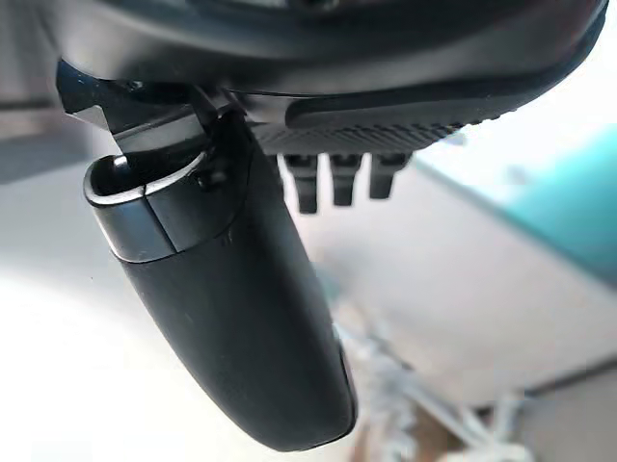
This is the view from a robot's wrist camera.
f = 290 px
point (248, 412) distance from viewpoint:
8.2 centimeters.
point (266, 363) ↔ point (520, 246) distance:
102.5 centimeters.
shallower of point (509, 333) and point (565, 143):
Point (565, 143).
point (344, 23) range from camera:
4.4 centimeters.
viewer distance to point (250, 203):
6.7 centimeters.
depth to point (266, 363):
7.7 centimeters.
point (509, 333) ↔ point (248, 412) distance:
120.8 centimeters.
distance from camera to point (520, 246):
87.2 centimeters.
